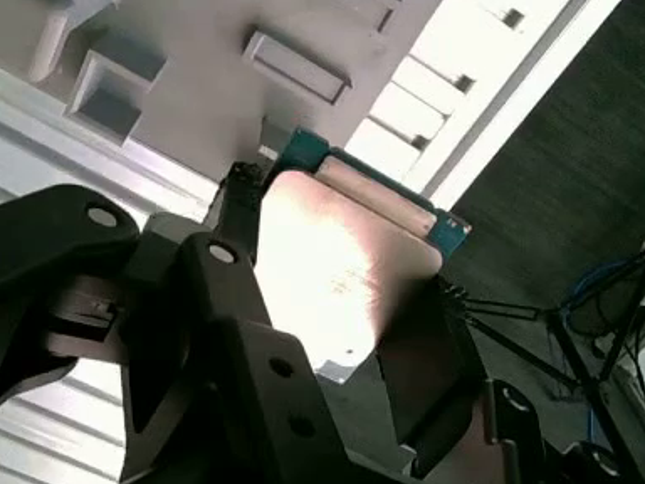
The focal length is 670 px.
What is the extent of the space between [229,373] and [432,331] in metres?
0.07

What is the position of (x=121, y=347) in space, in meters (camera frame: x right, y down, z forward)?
(-0.032, 0.017, 0.105)

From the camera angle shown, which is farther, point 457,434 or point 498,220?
point 498,220

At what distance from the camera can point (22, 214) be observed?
9.4cm

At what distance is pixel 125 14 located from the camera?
0.35 metres

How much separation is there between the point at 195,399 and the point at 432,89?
1.043ft

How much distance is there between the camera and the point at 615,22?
1182 millimetres

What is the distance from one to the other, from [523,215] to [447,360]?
1290 millimetres

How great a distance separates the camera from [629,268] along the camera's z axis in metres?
1.34

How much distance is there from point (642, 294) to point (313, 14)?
1020 millimetres

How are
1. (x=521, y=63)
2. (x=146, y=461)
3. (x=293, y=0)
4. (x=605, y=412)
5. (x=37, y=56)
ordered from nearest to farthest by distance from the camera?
(x=146, y=461) < (x=37, y=56) < (x=293, y=0) < (x=521, y=63) < (x=605, y=412)

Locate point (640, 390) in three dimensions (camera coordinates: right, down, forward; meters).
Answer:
(0.552, 0.259, 1.161)

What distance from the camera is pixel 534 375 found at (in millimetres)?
1574

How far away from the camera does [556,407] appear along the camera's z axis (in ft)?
5.31

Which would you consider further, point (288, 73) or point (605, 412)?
point (605, 412)

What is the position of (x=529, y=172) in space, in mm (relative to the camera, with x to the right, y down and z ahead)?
(397, -131, 1318)

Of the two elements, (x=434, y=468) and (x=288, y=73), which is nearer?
(x=434, y=468)

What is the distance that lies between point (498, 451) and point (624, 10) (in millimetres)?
1246

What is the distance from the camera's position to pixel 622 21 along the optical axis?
1.18 metres

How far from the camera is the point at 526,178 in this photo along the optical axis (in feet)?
4.34

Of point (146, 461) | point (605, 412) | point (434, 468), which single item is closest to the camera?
point (146, 461)

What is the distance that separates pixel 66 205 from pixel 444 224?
7.9 centimetres

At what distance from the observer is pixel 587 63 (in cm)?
121.5
